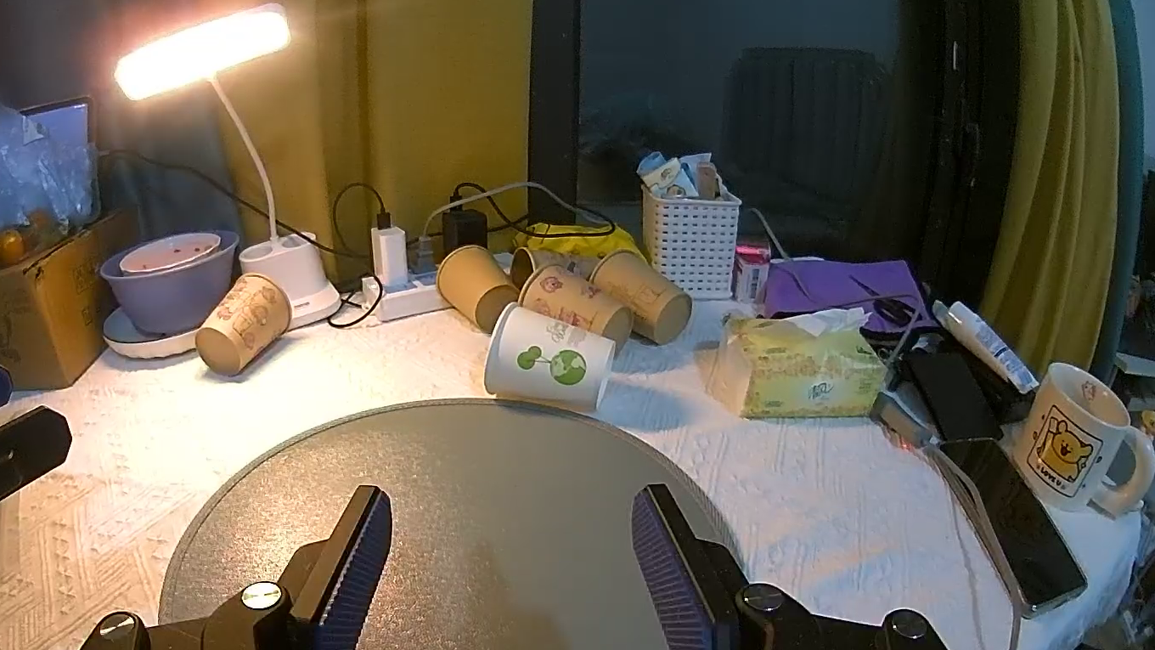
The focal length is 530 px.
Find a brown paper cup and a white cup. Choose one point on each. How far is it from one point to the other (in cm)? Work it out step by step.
Brown paper cup: at (662, 309), depth ≈ 44.1 cm
White cup: at (539, 358), depth ≈ 36.1 cm
Offset in the image plane ≈ 11.9 cm
Depth offset = 44.1 - 36.1 = 8.0 cm
Distance = √(offset in the image plane² + depth offset²) = √(11.9² + 8.0²) = 14.3 cm
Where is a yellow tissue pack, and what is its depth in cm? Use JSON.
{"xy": [774, 370], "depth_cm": 34.3}
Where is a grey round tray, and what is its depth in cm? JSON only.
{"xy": [510, 642], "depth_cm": 21.4}
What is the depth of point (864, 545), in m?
0.24
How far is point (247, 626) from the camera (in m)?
0.07
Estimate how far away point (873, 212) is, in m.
0.89
